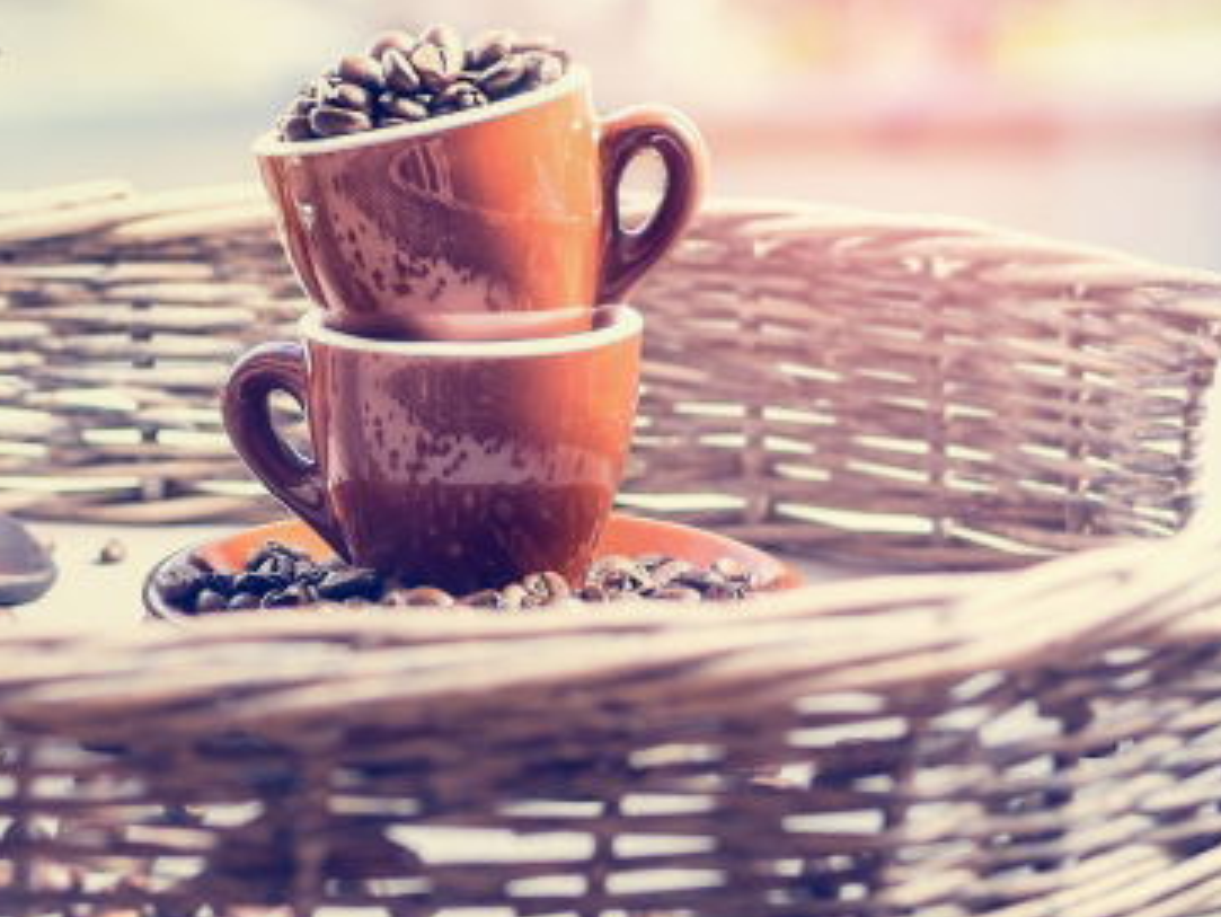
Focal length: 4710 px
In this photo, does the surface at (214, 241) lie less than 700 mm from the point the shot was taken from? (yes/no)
No.
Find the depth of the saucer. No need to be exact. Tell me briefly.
It's about 936 mm away.
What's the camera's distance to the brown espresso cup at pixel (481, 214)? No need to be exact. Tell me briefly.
That's 886 mm.
